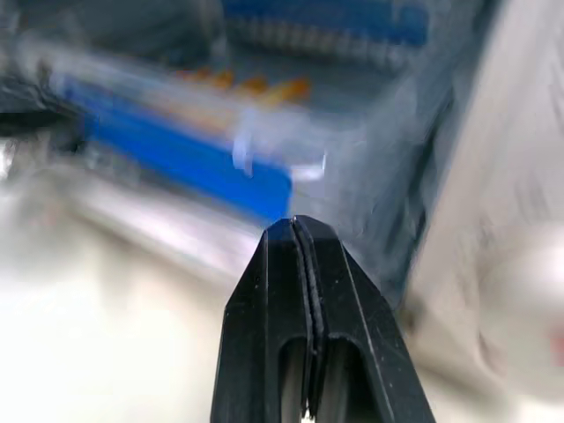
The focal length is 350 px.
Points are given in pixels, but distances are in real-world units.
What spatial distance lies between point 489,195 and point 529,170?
0.011 metres

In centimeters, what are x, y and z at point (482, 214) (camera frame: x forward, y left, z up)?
(8.9, -5.3, -0.1)

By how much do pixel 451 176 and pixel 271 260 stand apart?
55mm

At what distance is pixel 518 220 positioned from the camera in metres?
0.083

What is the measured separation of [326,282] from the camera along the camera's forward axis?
6.6 centimetres

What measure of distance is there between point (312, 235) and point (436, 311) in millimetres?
64

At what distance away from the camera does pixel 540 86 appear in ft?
0.228

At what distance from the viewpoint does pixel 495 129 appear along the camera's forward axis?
0.257ft

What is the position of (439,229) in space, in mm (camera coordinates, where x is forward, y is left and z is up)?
(100, -48, -6)

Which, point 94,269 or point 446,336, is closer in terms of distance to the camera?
point 446,336

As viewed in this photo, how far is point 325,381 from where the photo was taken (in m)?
0.061

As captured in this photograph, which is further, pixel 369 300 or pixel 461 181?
pixel 461 181

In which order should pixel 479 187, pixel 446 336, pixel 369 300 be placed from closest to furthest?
1. pixel 369 300
2. pixel 479 187
3. pixel 446 336

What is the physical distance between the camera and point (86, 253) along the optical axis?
211mm

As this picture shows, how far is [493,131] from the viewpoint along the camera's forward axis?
7.9cm

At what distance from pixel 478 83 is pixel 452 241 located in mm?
43

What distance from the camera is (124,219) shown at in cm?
18.8

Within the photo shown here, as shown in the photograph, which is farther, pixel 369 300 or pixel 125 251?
pixel 125 251

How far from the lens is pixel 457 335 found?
4.43 inches

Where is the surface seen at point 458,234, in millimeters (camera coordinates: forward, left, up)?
(96, -51, -7)

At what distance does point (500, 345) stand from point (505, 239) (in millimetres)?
35

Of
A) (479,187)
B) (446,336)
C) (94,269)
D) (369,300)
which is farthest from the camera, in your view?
(94,269)
